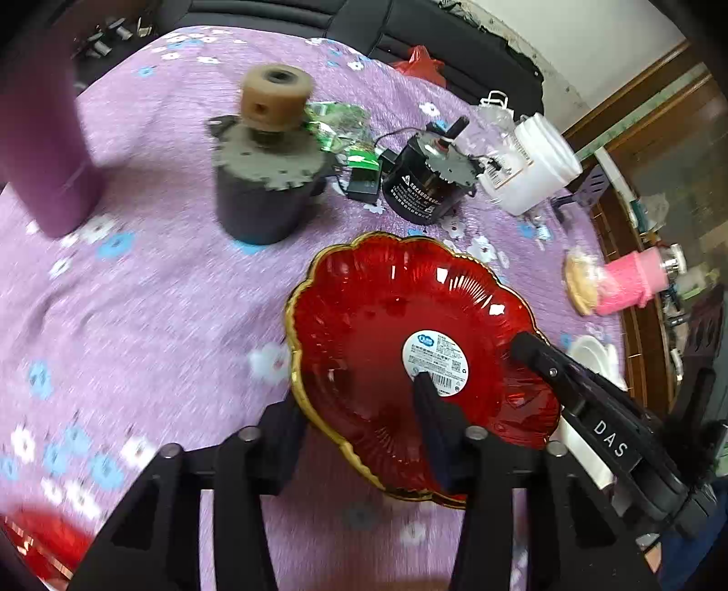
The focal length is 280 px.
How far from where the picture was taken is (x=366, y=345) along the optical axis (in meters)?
0.15

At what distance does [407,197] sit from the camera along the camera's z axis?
19.1cm

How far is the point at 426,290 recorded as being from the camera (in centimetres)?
17.3

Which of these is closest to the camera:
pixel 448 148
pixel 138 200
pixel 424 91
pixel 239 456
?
pixel 239 456

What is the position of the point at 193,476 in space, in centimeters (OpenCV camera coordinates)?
(-5.2, 5.2, 6.2)

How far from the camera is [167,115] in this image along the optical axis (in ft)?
0.47

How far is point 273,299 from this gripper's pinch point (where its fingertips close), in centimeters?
6.3

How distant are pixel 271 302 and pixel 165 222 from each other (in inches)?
3.34

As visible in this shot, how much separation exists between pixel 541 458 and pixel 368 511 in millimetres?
112

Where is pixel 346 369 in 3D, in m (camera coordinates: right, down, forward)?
(-0.008, 0.031, 0.135)

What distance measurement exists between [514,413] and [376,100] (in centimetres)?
31.2

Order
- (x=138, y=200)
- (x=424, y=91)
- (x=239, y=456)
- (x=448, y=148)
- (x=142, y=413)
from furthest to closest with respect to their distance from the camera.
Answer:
(x=424, y=91)
(x=448, y=148)
(x=138, y=200)
(x=142, y=413)
(x=239, y=456)

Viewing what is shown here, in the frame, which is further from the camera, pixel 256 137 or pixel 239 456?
pixel 256 137

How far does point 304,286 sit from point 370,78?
0.29 meters

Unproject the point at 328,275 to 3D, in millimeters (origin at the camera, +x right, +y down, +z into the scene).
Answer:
(-18, -15, 141)

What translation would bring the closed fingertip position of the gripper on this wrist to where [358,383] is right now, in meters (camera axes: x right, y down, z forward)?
(-0.002, 0.003, 0.003)

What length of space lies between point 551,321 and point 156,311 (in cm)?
34.8

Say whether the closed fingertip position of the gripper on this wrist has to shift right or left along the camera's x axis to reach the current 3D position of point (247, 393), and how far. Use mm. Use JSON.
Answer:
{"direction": "left", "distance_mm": 57}

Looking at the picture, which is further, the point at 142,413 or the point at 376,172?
the point at 376,172

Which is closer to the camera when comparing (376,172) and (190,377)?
(190,377)

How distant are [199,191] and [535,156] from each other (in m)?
0.29

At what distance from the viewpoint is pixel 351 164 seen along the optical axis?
0.557 ft

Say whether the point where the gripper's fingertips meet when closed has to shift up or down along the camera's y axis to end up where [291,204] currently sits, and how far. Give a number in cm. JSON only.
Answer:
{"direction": "up", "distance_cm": 8.6}

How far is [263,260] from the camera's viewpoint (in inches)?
5.88

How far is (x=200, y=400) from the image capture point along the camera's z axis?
0.379 ft

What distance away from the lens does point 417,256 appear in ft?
0.55

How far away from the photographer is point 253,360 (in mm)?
132
